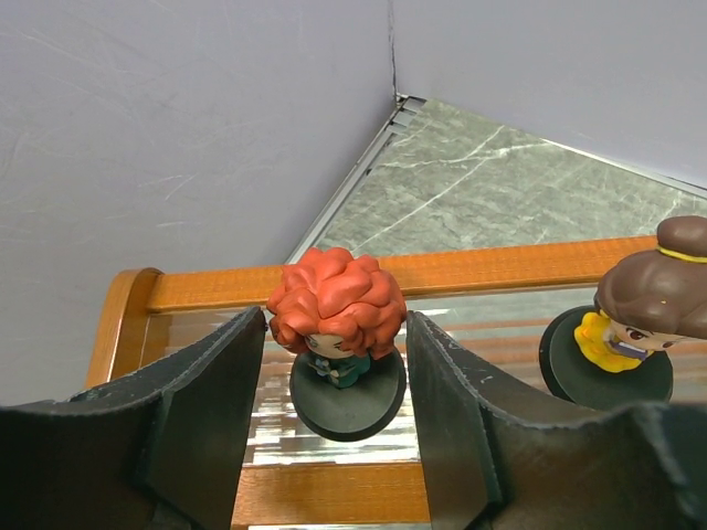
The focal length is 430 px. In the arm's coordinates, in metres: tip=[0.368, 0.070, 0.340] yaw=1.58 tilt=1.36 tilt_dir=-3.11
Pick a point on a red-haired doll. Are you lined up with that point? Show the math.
Red-haired doll: pixel (339, 309)
Where the gripper would land if lowered vertically: (334, 319)
Error right in the picture ~ 0.004 m
Error up in the picture ~ -0.003 m
Picture right, in the arm's axes = (cos(yaw), sin(yaw)) = (cos(1.58), sin(1.58)) = (-0.009, 1.000)
Picture up, in the arm's axes = (-sin(yaw), cos(yaw)) = (-1.000, -0.009)
Move = error right * picture right + error up * picture up = 0.004 * (-0.009, 1.000) + (-0.003) * (-1.000, -0.009) = (0.003, 0.004) m
Goal = tip + move = (0.368, 0.070) + (0.003, 0.004) = (0.371, 0.074) m
Length of the move = sqrt(0.003**2 + 0.004**2) = 0.005 m
Lined up (within 0.02 m)? 0.005 < 0.02, so yes
